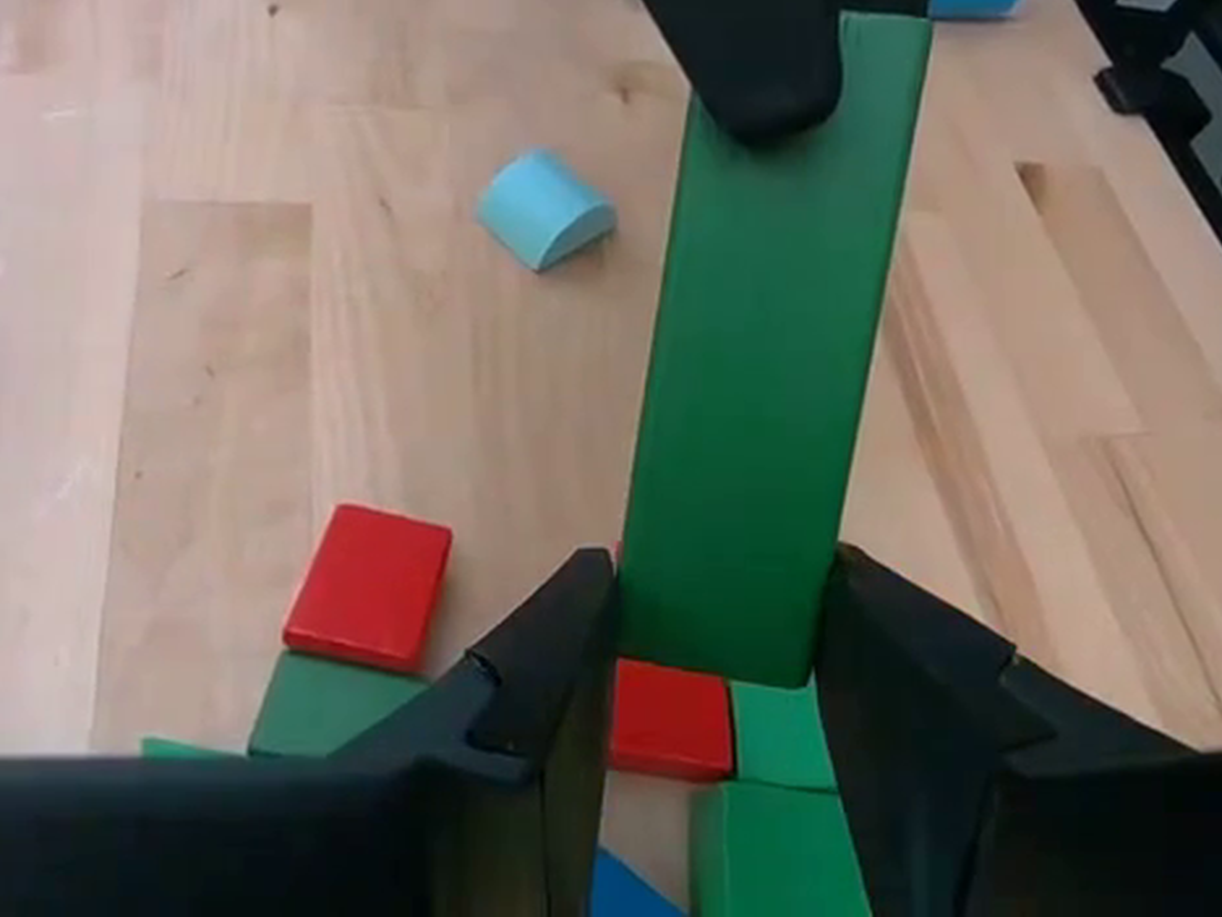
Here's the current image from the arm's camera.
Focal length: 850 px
Q1. Name the side of the cyan block @ (547, 212) where the long green block @ (784, 220) is, right or left. Return JSON.
A1. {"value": "right"}

Q2. Would a hand coming straight in from the left edge of the frame pass the long green block @ (784, 220)'s horizontal position before reaching the cyan block @ (547, 212)'s? Return JSON.
A2. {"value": "no"}

Q3. If the two were slid sideways, each keeping its distance from the camera, until they overlapped in the picture, which of the long green block @ (784, 220) or the cyan block @ (547, 212) would be partly hidden? Return JSON.
A3. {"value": "the cyan block"}

